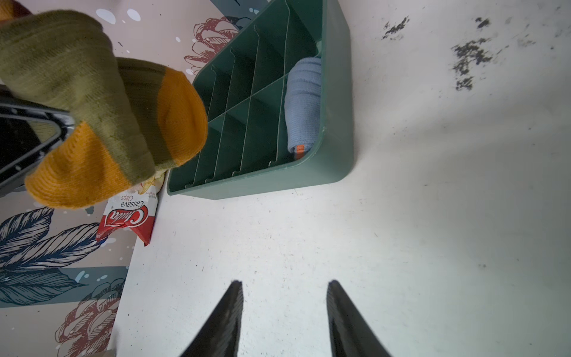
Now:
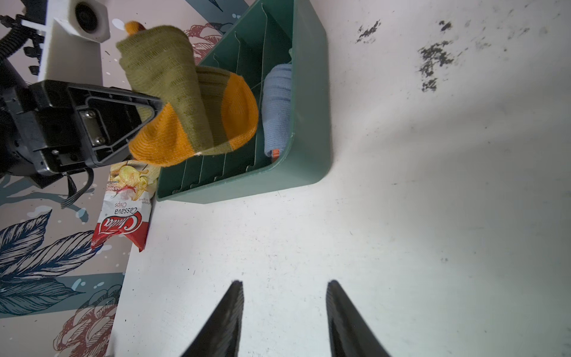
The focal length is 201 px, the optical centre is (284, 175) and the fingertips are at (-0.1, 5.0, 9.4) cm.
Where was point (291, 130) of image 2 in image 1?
[322, 125]
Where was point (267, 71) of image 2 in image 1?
[291, 65]
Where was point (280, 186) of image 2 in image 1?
[300, 184]
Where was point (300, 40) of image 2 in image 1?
[329, 35]
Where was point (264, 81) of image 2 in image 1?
[288, 75]
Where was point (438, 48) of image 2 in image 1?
[474, 46]
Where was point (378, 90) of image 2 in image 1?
[406, 88]
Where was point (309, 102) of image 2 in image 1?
[337, 97]
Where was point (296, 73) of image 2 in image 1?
[326, 67]
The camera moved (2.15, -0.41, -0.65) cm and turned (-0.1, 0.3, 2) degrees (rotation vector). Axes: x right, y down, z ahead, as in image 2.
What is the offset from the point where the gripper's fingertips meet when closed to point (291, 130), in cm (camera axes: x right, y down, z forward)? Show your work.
Match in image 1: (322, 125)
Lens distortion: small
With the camera's turn undone = (322, 125) rotated by (0.1, -0.3, -2) degrees = (319, 123)
Shift in x = 319 - 291 = 28 px
Pixels from centre = 319 - 284 = 35 px
Depth = (focal length * move right - pixels from centre * move ahead) / shift = (201 * 2.15 - 35 * (-0.65)) / 28 = (432.15 - (-22.75)) / 28 = 454.9 / 28 = 16.2 cm
Right of the camera ≈ 0.6 cm
Down from the camera ≈ -3.4 cm
From the fingertips = (right, down, depth) - fingertips = (0.6, -3.4, 16.2) - (-0.1, 5.0, 9.4) = (0.7, -8.4, 6.8) cm
Would closing now pinch that exact spot? no
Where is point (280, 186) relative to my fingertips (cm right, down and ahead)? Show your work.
Match in image 1: (300, 184)
Lens distortion: small
With the camera's turn undone = (300, 184) rotated by (0.1, -0.3, -2) degrees = (299, 183)
Shift in x = 299 - 280 = 19 px
Pixels from centre = 299 - 284 = 15 px
Depth = (focal length * move right - pixels from centre * move ahead) / shift = (201 * 2.15 - 15 * (-0.65)) / 19 = (432.15 - (-9.75)) / 19 = 441.9 / 19 = 23.3 cm
Right of the camera = (x - centre x) * depth / focal length = (280 - 284) * 23.3 / 201 = -0.5 cm
Down from the camera = (y - centre y) * depth / focal length = (186 - 175) * 23.3 / 201 = 1.3 cm
From the fingertips = (right, down, depth) - fingertips = (-0.5, 1.3, 23.3) - (-0.1, 5.0, 9.4) = (-0.4, -3.7, 13.9) cm
Would closing now pinch that exact spot? no
